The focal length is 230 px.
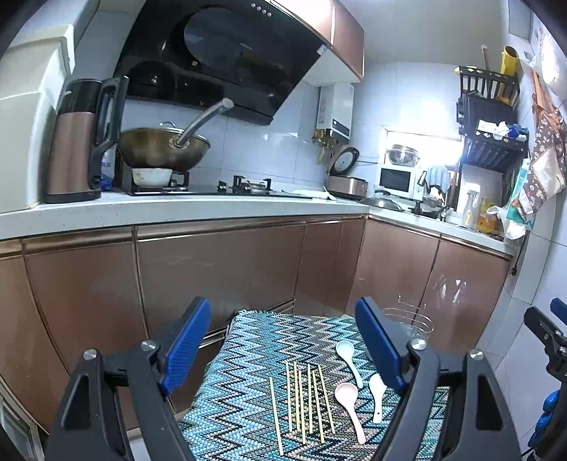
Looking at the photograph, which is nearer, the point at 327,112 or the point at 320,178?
the point at 327,112

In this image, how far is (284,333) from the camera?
57.3cm

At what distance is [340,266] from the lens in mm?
1112

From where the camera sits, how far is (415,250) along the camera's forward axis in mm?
1052

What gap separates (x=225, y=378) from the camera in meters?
0.386

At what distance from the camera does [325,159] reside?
1.745 meters

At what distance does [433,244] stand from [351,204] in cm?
50.6

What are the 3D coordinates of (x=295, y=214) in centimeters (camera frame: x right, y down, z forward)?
(4.0, -5.1, 73.2)

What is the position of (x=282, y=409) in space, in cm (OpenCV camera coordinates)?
(-0.1, 33.8, 32.6)

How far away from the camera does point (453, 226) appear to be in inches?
35.63

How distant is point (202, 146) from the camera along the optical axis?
63.0 cm

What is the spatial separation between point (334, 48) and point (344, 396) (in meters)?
1.457

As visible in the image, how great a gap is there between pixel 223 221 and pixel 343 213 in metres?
0.616

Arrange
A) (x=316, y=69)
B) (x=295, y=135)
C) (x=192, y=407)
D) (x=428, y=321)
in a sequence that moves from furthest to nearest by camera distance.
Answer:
1. (x=295, y=135)
2. (x=316, y=69)
3. (x=428, y=321)
4. (x=192, y=407)

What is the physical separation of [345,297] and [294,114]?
1.250 meters

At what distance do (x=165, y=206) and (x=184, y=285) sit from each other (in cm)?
19.6

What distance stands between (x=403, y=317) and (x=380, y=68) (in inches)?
80.58

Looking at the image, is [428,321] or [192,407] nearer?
[192,407]

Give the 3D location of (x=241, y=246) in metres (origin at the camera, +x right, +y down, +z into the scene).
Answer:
(-0.112, 0.042, 0.596)

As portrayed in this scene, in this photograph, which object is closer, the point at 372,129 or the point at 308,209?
the point at 308,209

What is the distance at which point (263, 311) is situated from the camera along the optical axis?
732 millimetres

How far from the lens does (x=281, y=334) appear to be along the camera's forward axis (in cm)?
56.5

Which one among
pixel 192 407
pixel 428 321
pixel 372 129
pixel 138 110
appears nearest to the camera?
pixel 192 407
